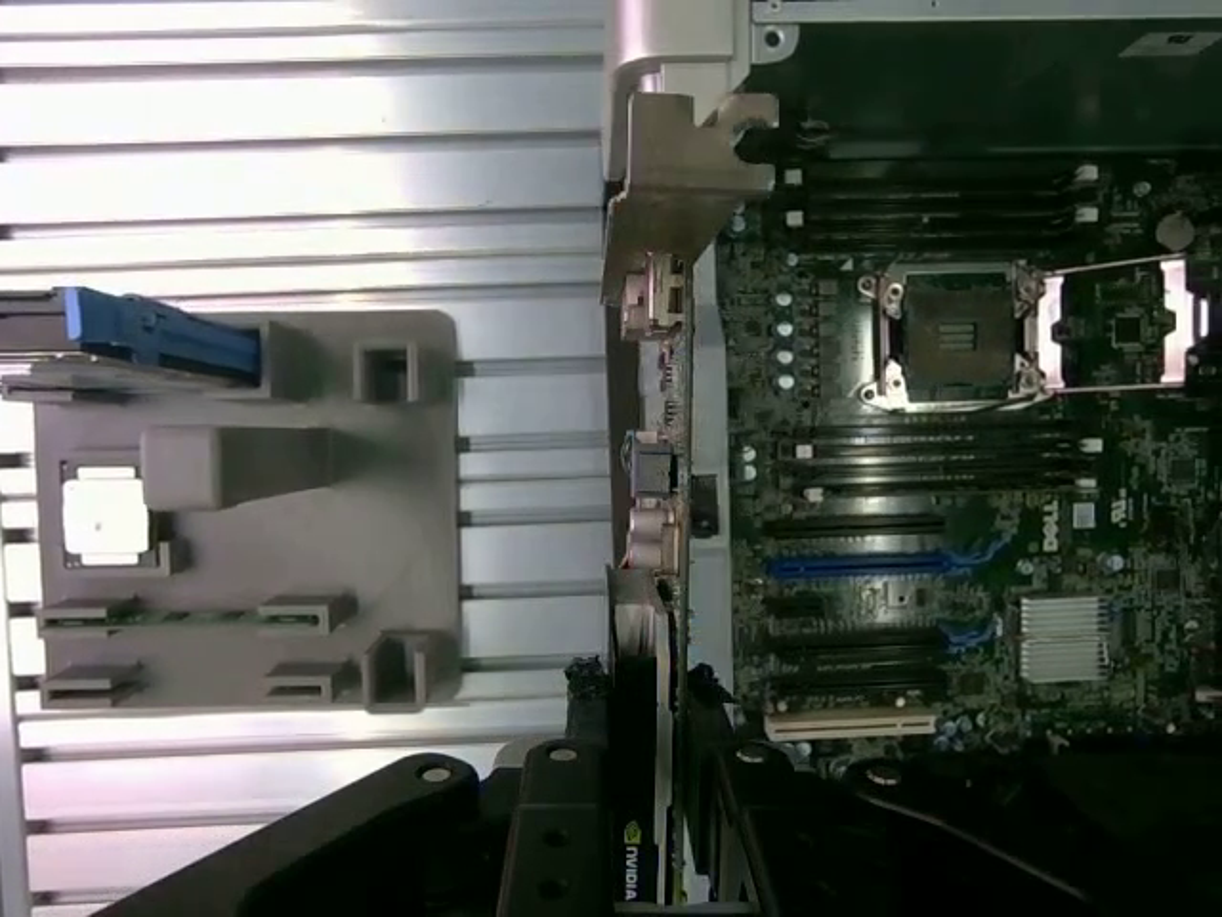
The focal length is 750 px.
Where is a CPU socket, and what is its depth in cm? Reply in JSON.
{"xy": [957, 325], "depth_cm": 38.4}
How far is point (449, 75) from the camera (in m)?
0.393
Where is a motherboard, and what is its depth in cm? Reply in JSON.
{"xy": [974, 363], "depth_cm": 38.4}
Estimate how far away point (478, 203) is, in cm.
39.7
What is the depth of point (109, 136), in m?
0.393
